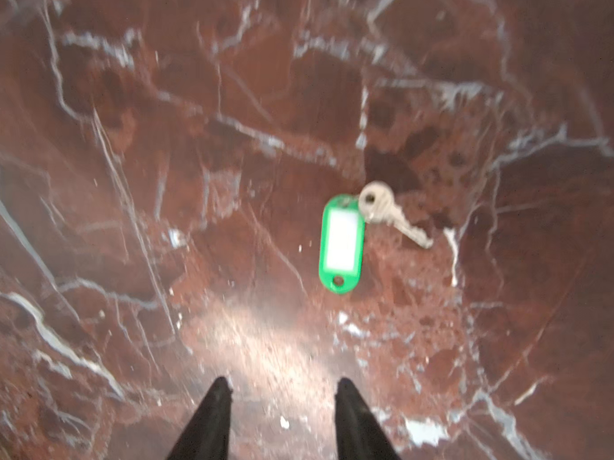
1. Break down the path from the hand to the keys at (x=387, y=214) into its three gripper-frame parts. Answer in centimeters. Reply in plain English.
Head 5.7 centimetres to the right, 2.1 centimetres up and 7.6 centimetres forward.
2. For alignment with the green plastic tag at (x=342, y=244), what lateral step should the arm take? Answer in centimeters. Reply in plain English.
Maybe 3.4 centimetres to the right.
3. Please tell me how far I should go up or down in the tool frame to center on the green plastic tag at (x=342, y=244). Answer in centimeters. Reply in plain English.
A correction of 0.7 centimetres up.
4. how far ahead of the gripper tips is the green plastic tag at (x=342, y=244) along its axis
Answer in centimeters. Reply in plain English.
The green plastic tag at (x=342, y=244): 7.1 centimetres.
